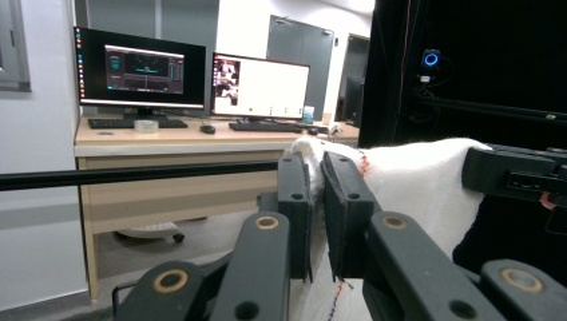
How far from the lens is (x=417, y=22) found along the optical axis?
1.302 m

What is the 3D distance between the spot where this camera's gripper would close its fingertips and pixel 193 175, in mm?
967

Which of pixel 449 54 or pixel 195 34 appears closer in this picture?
pixel 449 54

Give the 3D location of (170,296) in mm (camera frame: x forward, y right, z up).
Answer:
(53, -21, -25)

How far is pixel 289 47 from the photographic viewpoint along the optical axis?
4.394 m

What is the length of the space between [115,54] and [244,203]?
98.2 centimetres

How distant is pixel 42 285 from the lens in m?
1.157

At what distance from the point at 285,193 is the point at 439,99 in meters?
1.504

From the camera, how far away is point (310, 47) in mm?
4581

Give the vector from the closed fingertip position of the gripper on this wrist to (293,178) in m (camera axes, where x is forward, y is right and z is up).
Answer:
(-0.025, -0.007, 0.002)

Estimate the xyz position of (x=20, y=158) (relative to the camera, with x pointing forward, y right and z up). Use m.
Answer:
(0.995, -0.910, 0.008)

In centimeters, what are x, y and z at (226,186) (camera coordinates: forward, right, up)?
(149.8, -29.5, -13.3)

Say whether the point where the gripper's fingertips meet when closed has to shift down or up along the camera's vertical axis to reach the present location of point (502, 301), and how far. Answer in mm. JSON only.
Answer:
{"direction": "down", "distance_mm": 18}

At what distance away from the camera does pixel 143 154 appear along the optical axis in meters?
1.189

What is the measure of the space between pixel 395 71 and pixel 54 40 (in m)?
1.359

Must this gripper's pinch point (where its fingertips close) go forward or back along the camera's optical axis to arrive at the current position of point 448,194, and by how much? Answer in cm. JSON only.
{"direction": "forward", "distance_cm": 5.5}

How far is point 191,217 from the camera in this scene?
1446 mm

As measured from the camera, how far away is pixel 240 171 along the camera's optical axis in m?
1.113

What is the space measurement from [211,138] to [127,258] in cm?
85.3

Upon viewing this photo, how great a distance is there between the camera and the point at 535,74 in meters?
1.068

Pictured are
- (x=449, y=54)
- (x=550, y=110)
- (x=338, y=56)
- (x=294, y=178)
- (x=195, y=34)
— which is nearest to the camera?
(x=294, y=178)

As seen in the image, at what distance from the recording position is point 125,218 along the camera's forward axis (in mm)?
1279

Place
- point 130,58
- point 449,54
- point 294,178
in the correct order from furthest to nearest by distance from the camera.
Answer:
point 130,58, point 449,54, point 294,178

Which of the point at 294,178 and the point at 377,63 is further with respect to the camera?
the point at 377,63

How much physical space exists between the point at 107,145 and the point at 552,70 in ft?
5.475

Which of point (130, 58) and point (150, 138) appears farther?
point (130, 58)

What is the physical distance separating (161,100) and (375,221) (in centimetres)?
168.1
